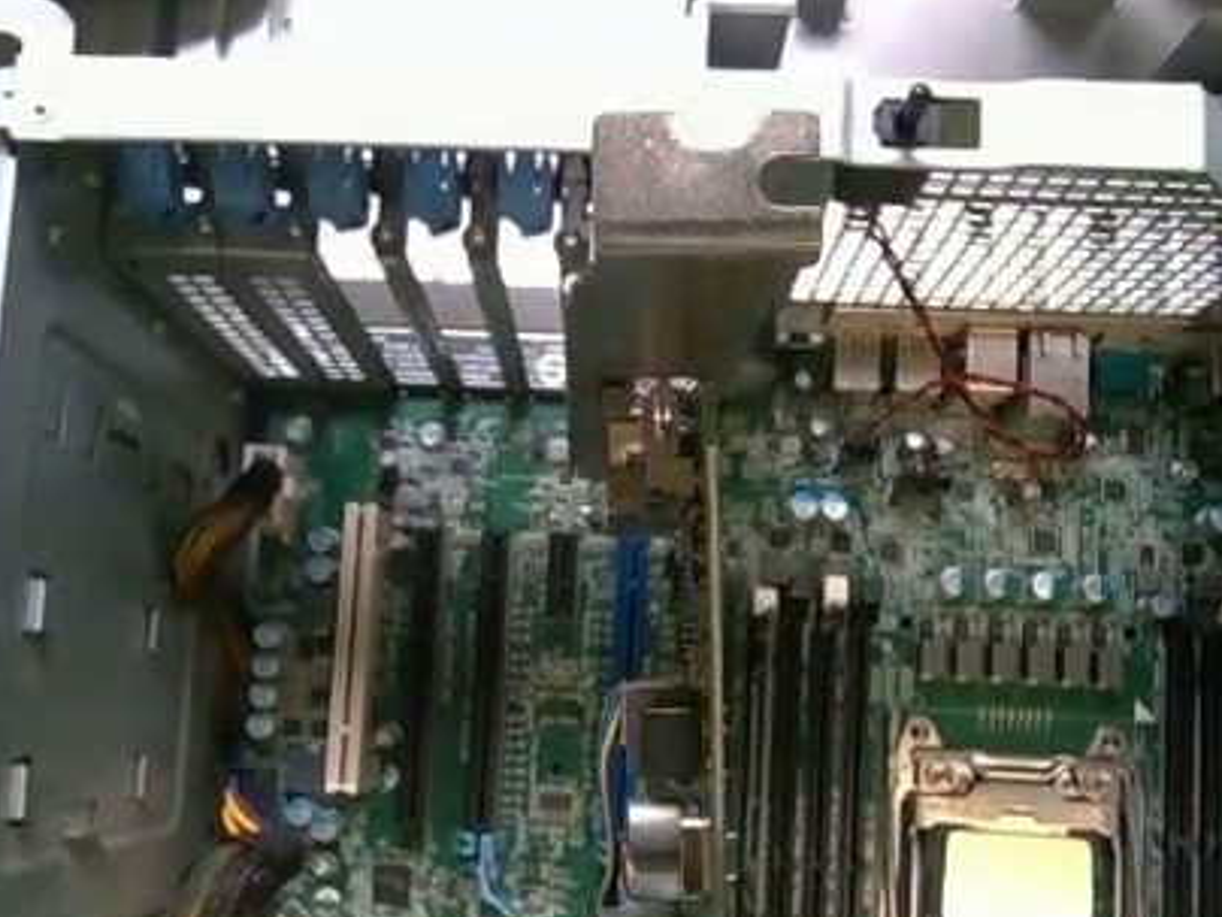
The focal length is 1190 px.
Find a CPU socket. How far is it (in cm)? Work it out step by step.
Location: (1014, 900)
Endpoints: (884, 893), (1141, 910)
Size in pixels = √((1141 - 884)² + (910 - 893)²) = 258 px
Actual size ≈ 7.4 cm
Distance from the camera = focal length × actual size / size in pixels = 1190 × 7.4 / 258 = 34.1 cm
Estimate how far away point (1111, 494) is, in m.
0.36
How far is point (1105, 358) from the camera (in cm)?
34.8
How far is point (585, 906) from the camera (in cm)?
35.4
